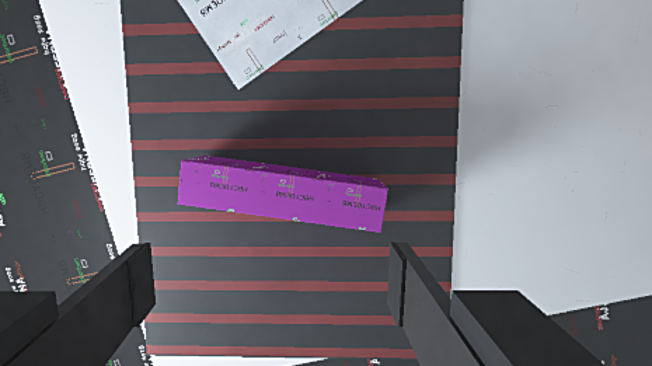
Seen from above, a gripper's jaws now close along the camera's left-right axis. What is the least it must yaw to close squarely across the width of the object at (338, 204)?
78 deg
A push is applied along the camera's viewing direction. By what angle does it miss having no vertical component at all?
83 deg
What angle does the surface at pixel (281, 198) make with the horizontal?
0 deg
